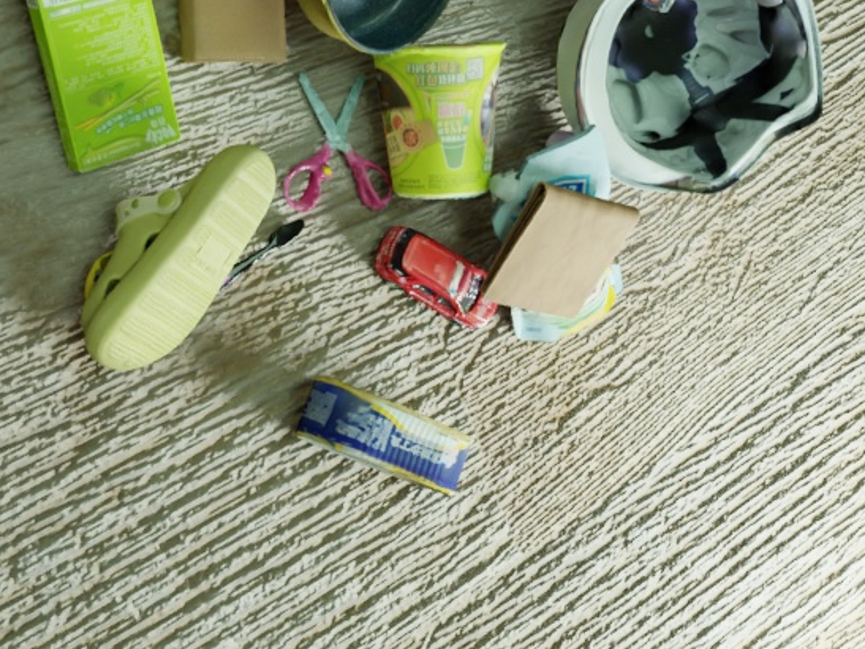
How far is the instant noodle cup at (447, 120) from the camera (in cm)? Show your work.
Opposite edges: (439, 45), (439, 200)
Physical span: about 12.6 cm
Span in the image = 200 - 45 = 155 px
Focal length: about 1450 px
Depth = focal length * physical span / span in the image = 1450 * 12.6 / 155 = 117.9 cm
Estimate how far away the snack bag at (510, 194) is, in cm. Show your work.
Opposite edges: (552, 134), (574, 334)
Physical span: about 17.0 cm
Span in the image = sqrt((574 - 552)^2 + (334 - 134)^2) = 201 px
Depth = focal length * physical span / span in the image = 1450 * 17.0 / 201 = 122.6 cm
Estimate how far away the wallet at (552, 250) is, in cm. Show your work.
Opposite edges: (589, 195), (525, 310)
Physical span: about 10.8 cm
Span in the image = sqrt((589 - 525)^2 + (310 - 195)^2) = 132 px
Depth = focal length * physical span / span in the image = 1450 * 10.8 / 132 = 118.6 cm
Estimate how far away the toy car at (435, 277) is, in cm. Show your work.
Opposite edges: (379, 241), (496, 313)
Physical span: about 11.3 cm
Span in the image = sqrt((496 - 379)^2 + (313 - 241)^2) = 137 px
Depth = focal length * physical span / span in the image = 1450 * 11.3 / 137 = 119.6 cm
